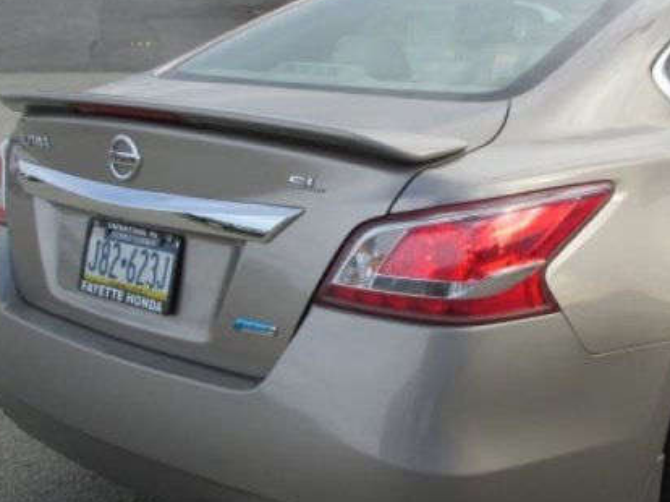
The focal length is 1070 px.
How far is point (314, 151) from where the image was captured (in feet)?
7.88

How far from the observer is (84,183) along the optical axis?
2.79 m

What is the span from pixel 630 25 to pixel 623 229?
0.77 meters

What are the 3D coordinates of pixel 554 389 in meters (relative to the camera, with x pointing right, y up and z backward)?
(0.48, -0.30, -2.31)

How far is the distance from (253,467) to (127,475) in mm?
446

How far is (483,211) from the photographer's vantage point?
2261 mm

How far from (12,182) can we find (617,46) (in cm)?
173

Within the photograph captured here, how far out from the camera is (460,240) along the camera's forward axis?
224 centimetres

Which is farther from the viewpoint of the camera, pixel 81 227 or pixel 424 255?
pixel 81 227

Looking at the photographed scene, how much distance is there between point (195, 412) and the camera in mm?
2458

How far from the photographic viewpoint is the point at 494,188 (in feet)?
7.48

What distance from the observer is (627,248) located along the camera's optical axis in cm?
242

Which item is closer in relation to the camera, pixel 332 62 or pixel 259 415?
pixel 259 415

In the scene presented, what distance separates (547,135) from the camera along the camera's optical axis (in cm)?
251

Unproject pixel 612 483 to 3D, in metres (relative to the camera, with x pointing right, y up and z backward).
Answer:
(0.65, -0.54, -2.47)

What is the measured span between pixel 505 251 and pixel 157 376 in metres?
0.86

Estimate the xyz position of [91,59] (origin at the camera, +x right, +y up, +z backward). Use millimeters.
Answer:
(-4223, 3359, -19150)

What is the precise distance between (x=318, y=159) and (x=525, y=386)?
67cm

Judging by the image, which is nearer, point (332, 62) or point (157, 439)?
point (157, 439)

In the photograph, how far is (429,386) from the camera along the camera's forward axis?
2204 mm

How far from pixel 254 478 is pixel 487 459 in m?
0.51
